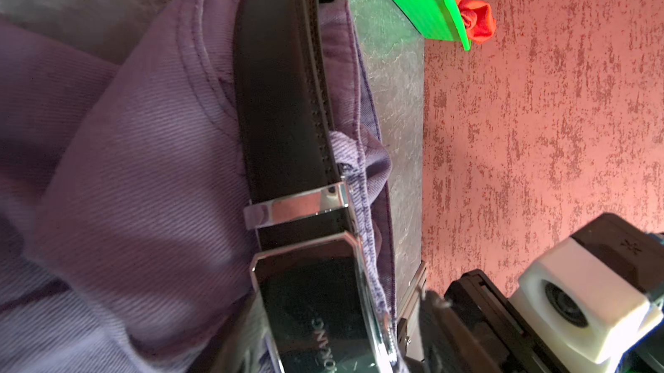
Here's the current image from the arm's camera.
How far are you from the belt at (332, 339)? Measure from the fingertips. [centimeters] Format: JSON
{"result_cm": 1.1}
